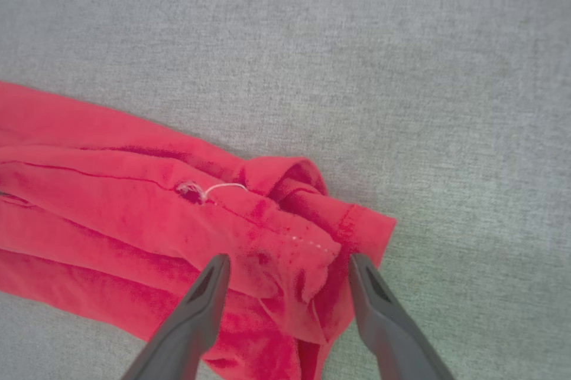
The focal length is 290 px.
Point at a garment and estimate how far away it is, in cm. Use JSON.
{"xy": [73, 213], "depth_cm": 14.9}
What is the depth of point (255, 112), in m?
0.15
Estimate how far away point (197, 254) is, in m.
0.13
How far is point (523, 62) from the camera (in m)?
0.12
